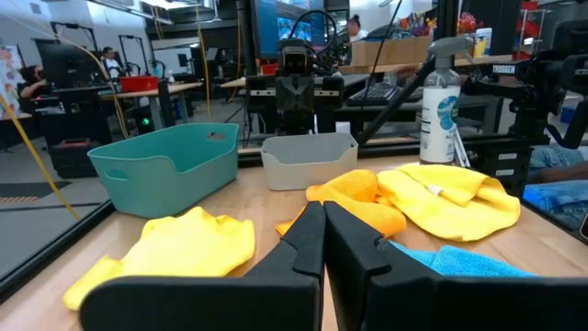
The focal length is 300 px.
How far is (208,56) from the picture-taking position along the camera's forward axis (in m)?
5.010

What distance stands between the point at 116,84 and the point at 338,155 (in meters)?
4.392

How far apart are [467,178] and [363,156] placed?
0.287m

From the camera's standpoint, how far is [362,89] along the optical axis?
1.361 m

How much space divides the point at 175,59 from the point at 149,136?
5039 mm

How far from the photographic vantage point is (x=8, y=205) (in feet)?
9.272

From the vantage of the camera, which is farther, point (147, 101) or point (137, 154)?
point (147, 101)

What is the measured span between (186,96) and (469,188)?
514.3 cm

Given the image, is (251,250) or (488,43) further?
(488,43)

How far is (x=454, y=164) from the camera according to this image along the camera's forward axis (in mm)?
671

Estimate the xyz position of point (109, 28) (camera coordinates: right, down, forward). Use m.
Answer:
(-2.964, -2.212, 4.675)

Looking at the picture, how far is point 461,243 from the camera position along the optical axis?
39.5cm

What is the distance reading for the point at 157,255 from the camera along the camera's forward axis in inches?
13.68

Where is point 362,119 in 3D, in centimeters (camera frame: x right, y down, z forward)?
(24.7, -18.1, 111.7)

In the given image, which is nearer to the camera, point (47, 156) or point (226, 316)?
point (226, 316)

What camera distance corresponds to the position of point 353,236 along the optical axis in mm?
77

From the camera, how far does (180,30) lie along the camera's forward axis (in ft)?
16.368
